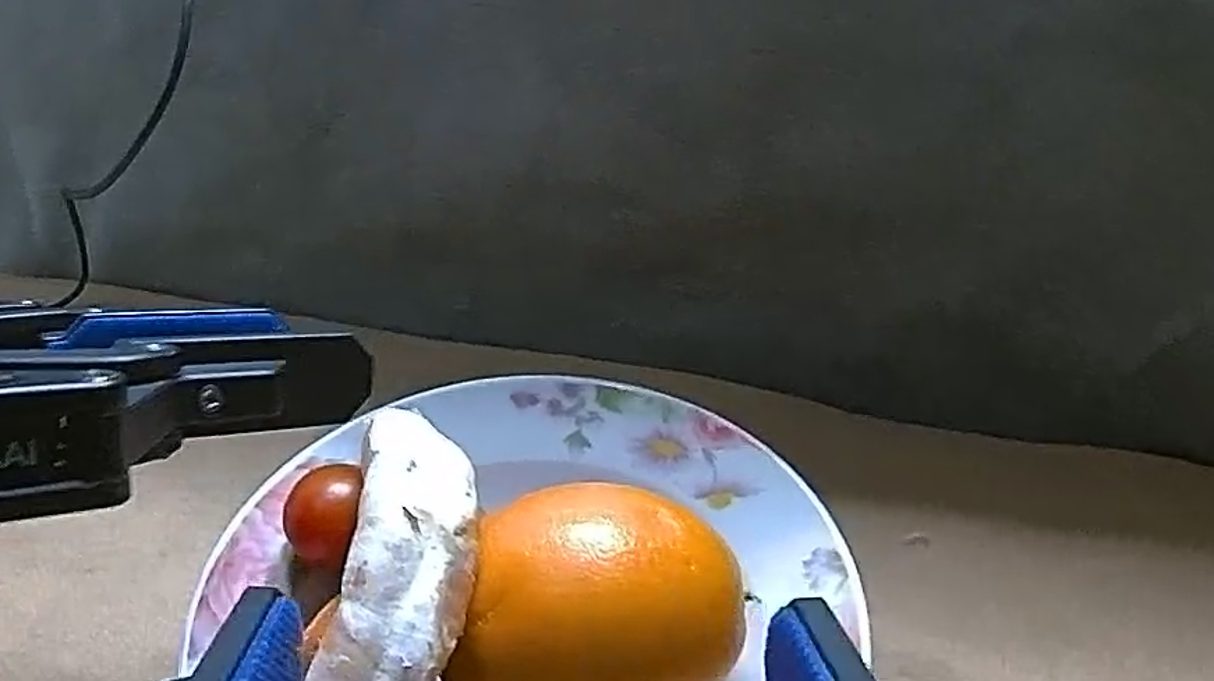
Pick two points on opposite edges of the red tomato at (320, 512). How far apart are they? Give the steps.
Physical size ≈ 2.7 cm
Edge pixels: (313, 564), (327, 466)
Apparent size = √((327 − 313)² + (564 − 466)²) = 99 px
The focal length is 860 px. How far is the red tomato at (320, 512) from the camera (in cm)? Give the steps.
Depth = focal length × physical size / apparent size = 860 × 2.7 / 99 = 23.5 cm
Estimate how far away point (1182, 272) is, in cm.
21.1
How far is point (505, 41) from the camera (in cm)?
24.9
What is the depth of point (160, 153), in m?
0.32
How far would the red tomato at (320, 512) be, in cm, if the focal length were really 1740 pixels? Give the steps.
Depth = focal length × physical size / apparent size = 1740 × 2.7 / 99 = 47.5 cm
